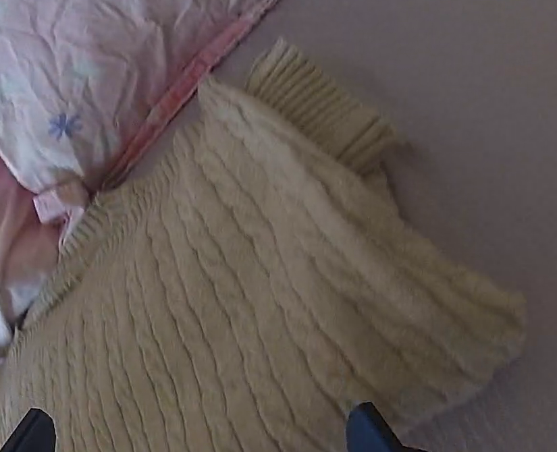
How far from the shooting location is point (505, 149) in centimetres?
14.8

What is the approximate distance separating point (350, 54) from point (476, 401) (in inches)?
6.98

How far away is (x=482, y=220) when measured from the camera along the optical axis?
0.480ft

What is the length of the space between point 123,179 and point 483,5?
284 mm

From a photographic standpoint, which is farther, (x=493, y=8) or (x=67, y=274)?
(x=67, y=274)

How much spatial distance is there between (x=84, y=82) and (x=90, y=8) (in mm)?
54

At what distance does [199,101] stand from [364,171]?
0.458 ft

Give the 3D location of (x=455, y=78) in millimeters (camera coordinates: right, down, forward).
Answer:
(83, -69, 171)

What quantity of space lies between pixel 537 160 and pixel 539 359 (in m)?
0.073

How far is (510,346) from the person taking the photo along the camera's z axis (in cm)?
10.6

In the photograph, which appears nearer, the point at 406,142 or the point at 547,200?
the point at 547,200

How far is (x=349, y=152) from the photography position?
0.573 ft

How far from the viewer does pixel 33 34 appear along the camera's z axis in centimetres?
21.2

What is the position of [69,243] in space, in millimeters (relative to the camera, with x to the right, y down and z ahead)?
(-174, 11, 318)

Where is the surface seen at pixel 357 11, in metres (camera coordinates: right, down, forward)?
(0.051, -0.128, 0.222)

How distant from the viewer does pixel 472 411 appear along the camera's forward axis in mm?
125

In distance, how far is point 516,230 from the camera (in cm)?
13.7

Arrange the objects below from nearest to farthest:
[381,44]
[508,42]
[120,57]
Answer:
[508,42] → [381,44] → [120,57]

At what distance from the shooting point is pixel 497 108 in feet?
0.509

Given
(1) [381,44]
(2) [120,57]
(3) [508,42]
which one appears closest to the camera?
(3) [508,42]

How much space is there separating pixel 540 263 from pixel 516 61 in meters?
0.091

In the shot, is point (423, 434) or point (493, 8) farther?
point (493, 8)

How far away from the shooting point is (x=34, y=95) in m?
0.239
